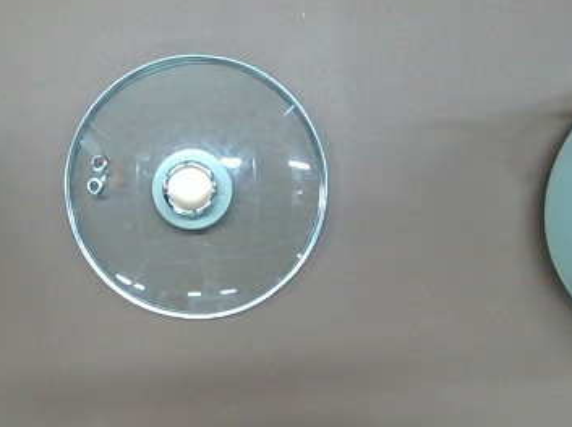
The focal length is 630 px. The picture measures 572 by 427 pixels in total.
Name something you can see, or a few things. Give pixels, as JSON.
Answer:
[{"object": "glass lid", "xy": [196, 185]}]

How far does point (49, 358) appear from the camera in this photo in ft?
1.856

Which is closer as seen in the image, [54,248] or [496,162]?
[54,248]

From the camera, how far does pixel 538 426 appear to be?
60.8 cm

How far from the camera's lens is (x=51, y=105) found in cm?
56.7

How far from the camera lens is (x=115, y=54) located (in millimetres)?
573

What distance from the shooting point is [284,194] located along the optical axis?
0.587 meters

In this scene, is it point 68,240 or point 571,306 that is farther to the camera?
point 571,306

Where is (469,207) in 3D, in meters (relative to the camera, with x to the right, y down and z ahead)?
(0.165, -0.003, 0.603)

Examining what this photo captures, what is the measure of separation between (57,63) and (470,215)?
0.403m

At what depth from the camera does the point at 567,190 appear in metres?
0.554

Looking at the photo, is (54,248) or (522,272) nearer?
(54,248)

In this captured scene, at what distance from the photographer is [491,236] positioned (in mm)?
605

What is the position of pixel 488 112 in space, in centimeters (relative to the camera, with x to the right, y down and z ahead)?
(18.0, -8.9, 60.5)

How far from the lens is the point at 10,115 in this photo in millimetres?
563

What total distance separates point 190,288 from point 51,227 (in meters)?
0.143

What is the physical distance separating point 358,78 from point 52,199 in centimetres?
30.1

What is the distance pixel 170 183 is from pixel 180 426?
235 mm
